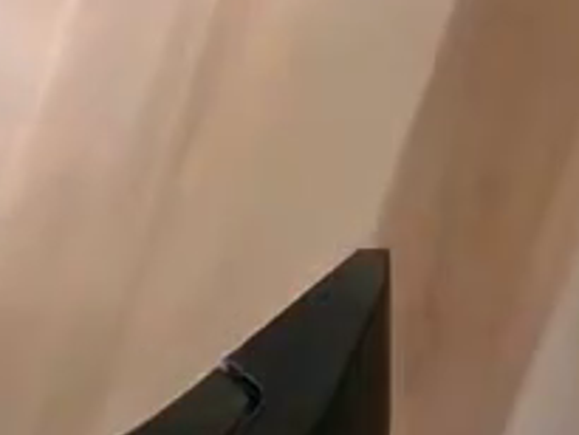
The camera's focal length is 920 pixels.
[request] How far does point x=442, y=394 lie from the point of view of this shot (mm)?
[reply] Approximately 199 mm.
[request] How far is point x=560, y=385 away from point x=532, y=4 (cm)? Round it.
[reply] They're about 8 cm apart.
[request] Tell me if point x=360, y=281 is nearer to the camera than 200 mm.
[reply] Yep.
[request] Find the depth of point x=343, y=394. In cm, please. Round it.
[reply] 7 cm or so.
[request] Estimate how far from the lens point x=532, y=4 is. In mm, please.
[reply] That's 190 mm.
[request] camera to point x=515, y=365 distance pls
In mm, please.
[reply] Roughly 187 mm from the viewpoint.
